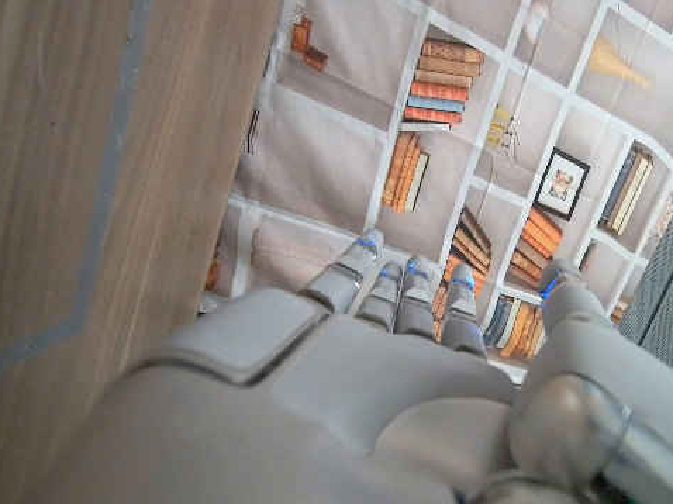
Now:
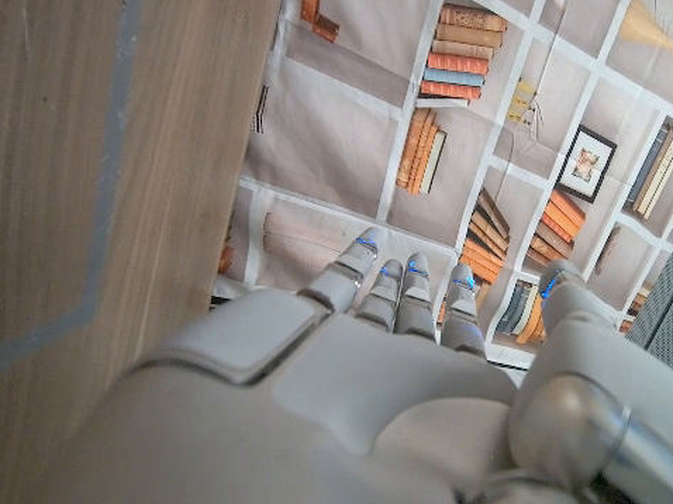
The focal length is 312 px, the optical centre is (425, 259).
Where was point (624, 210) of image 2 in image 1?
[599, 227]
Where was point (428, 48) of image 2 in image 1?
[411, 77]
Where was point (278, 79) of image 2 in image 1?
[268, 104]
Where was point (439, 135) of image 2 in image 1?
[423, 157]
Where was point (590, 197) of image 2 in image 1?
[567, 215]
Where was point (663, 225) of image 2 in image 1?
[637, 242]
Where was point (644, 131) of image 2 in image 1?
[614, 154]
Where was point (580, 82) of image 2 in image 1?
[553, 109]
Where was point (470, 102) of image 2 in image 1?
[452, 126]
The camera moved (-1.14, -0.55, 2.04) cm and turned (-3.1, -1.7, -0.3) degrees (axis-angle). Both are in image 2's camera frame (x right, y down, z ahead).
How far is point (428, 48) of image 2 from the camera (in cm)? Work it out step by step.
Same point in image 1: (411, 77)
Lens distortion: small, but non-square pixels can throw off triangulation
Estimated depth ≈ 47.8 cm
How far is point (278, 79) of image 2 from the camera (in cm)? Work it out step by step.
Same point in image 1: (268, 104)
Lens distortion: small, but non-square pixels can throw off triangulation
Estimated depth ≈ 45.1 cm
